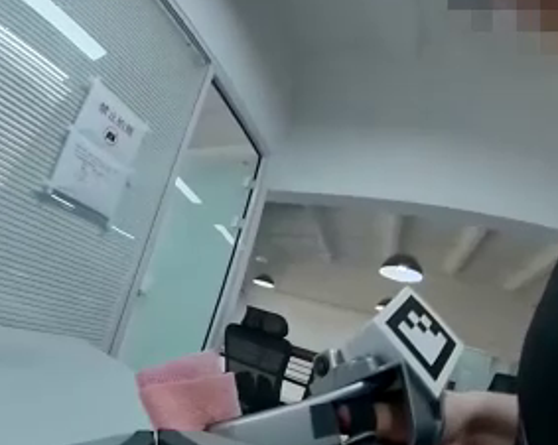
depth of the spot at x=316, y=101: 312.8 cm
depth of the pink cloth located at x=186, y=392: 14.7 cm
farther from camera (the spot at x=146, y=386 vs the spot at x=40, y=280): the spot at x=40, y=280
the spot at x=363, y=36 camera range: 292.5 cm
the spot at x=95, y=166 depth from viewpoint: 105.4 cm
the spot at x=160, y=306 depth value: 156.9 cm
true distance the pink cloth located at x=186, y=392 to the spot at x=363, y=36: 349.7 cm
